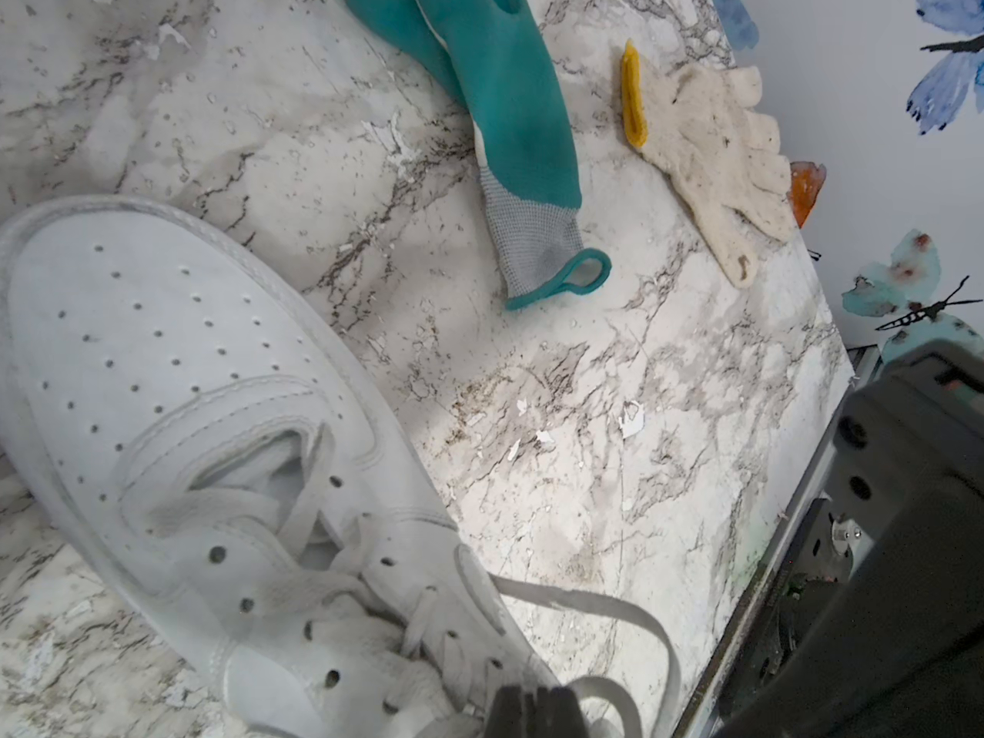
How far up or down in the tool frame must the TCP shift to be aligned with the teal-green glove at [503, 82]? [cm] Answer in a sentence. The up/down move of the end effector in its own frame that lines it up with the teal-green glove at [503, 82] is 10.9 centimeters up.
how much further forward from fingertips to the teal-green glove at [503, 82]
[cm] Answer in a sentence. The forward offset of the teal-green glove at [503, 82] from the gripper's fingertips along the gripper's pointing direction is 21.5 centimeters.
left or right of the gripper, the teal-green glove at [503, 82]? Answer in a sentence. The teal-green glove at [503, 82] is positioned to the gripper's left.
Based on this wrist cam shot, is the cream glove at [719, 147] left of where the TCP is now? no
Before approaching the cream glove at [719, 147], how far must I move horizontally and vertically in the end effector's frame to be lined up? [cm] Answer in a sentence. Aligning the claw with the cream glove at [719, 147] in the gripper's frame takes 14.2 centimeters right and 8.2 centimeters up.
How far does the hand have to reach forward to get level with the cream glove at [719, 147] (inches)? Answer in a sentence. The forward offset of the cream glove at [719, 147] from the gripper's fingertips along the gripper's pointing direction is 14.4 inches.
